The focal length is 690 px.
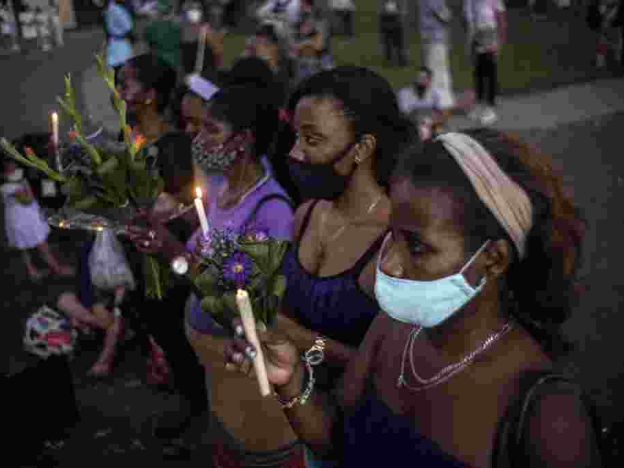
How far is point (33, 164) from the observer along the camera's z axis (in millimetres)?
2668

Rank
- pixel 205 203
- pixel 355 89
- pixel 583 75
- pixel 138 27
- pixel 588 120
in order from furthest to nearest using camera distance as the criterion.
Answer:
pixel 138 27, pixel 583 75, pixel 588 120, pixel 205 203, pixel 355 89

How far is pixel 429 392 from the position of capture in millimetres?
1788

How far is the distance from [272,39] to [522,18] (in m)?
13.4

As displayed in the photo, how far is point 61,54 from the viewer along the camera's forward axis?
19.4 meters

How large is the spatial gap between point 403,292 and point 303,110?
40.8 inches

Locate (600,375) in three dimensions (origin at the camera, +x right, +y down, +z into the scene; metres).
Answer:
(1.82, 0.89, 4.38)

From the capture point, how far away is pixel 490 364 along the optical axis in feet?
5.64

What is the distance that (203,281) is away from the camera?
6.21ft

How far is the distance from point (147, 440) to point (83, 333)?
1.40 m

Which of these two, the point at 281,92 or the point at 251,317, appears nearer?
the point at 251,317

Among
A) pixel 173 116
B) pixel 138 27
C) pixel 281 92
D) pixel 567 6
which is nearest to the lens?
pixel 281 92

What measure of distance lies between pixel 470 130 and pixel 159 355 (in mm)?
3450

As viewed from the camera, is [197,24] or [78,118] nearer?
[78,118]

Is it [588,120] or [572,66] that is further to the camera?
[572,66]

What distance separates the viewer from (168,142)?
168 inches

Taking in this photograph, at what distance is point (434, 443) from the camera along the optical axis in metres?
1.71

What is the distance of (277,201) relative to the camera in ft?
10.0

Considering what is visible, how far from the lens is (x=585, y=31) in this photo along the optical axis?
17.5 m

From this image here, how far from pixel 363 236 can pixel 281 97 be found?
2.29m

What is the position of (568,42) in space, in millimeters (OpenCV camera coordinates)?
(6077, -4533, 16446)

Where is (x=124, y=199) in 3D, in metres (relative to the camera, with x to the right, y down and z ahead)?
(-0.78, -0.14, 2.87)

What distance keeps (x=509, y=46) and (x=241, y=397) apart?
1579 centimetres
